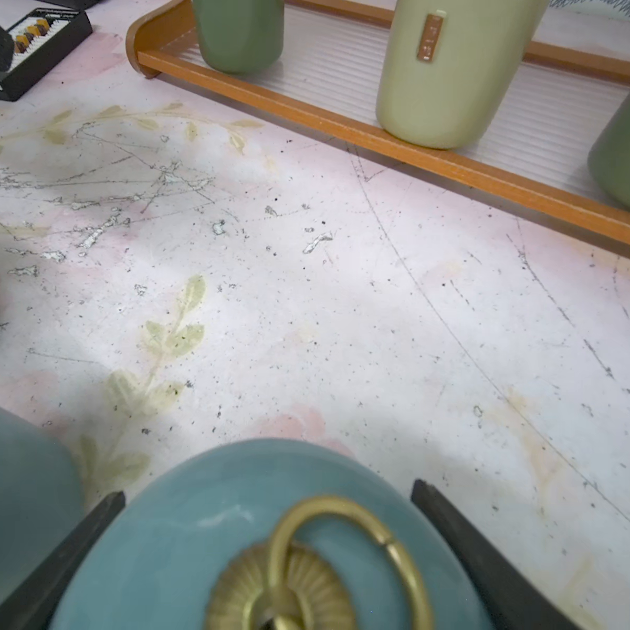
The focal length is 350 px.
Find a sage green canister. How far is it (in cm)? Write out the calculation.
Pixel: (238, 27)
Opposite edges: (198, 37), (283, 37)
Apparent span = 283 - 198 = 85 px
Actual span: about 7.0 cm
Distance = focal length * actual span / apparent span = 350 * 7.0 / 85 = 28.8 cm
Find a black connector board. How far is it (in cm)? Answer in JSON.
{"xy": [42, 42], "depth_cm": 35.9}
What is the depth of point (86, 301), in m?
0.21
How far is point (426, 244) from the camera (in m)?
0.22
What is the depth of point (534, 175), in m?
0.25
